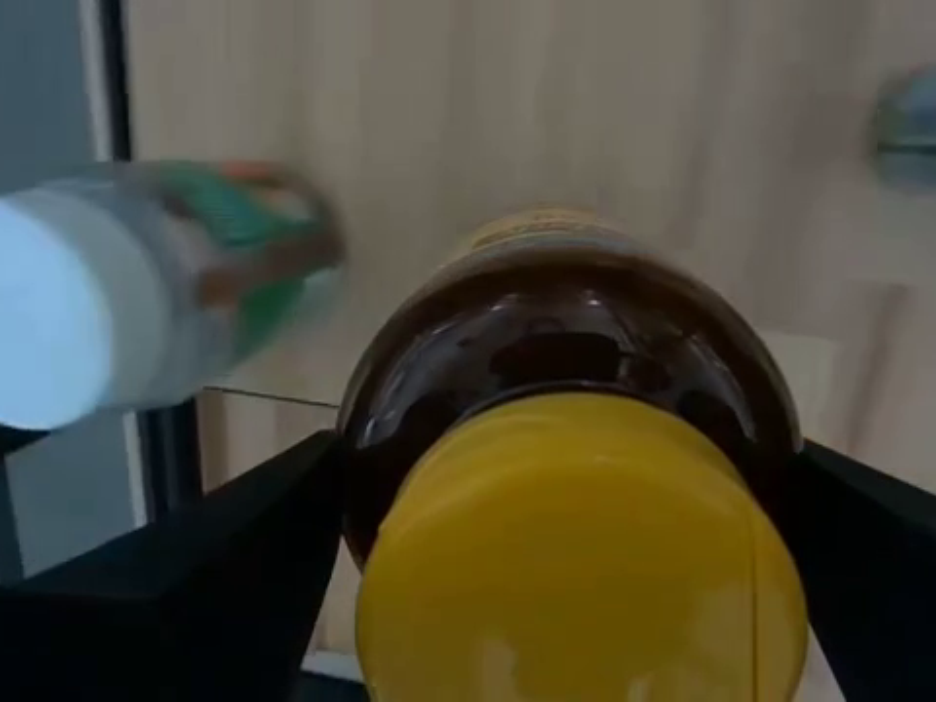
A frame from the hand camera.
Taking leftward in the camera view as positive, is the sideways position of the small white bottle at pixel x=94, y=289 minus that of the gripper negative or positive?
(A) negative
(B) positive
(B) positive
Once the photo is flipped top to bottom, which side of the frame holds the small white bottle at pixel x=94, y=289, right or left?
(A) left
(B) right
(A) left
